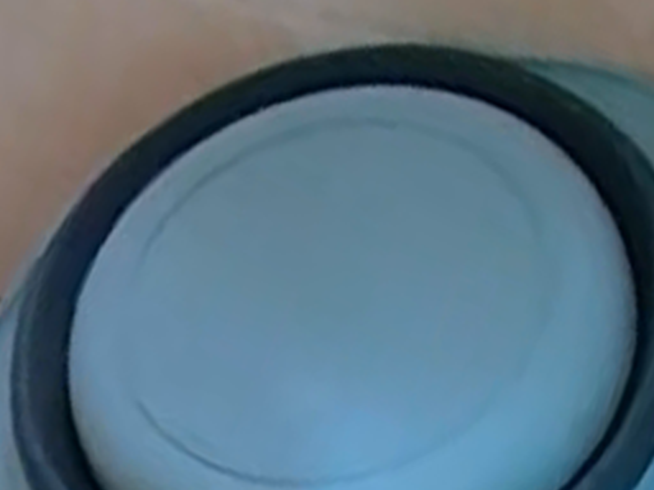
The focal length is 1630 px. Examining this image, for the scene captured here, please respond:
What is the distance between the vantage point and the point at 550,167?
822mm

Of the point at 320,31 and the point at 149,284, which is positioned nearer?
the point at 149,284

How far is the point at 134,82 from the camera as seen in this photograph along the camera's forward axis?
3.169 feet

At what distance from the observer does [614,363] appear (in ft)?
2.542

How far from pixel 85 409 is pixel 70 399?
0.012m

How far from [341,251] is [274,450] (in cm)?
12.8

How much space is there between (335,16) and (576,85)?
0.146 metres

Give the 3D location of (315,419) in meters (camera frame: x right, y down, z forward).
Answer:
(-0.005, 0.082, 0.759)

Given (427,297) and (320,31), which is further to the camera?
(320,31)

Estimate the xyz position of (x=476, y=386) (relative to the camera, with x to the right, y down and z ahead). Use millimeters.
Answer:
(71, 67, 769)

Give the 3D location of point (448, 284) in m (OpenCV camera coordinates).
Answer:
(0.061, 0.020, 0.812)

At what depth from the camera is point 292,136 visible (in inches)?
34.02

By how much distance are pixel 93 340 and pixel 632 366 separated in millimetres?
262

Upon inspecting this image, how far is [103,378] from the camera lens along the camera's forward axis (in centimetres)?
78.2

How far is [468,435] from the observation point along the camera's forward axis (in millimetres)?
753

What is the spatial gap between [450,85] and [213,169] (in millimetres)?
132

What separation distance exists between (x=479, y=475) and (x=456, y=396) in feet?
0.134

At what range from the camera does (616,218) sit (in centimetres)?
80.8

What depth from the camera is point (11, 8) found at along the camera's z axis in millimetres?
993

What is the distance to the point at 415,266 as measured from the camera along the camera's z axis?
0.820 m
